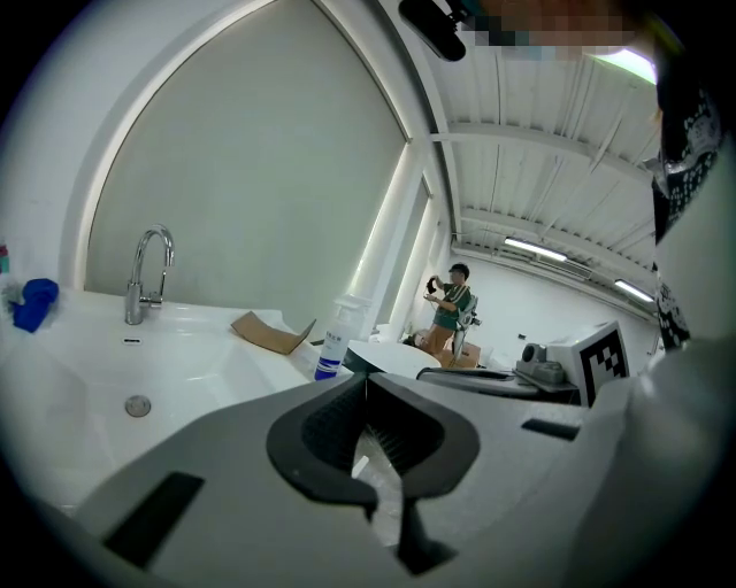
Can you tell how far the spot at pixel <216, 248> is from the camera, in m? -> around 0.568 m
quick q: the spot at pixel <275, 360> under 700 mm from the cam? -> yes
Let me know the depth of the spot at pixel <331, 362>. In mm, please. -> around 393 mm
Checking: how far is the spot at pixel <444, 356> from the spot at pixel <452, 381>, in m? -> around 2.520 m
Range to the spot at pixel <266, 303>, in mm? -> around 858 mm
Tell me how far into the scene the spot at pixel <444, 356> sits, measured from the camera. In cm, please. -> around 226.0 cm
